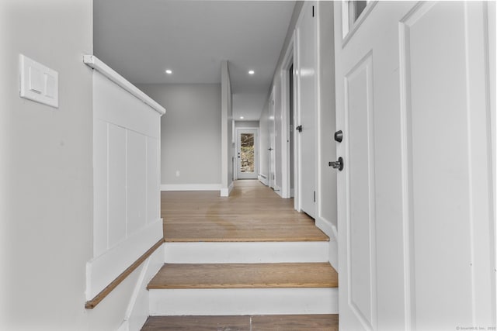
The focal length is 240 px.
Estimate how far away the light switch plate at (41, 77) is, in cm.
62.7
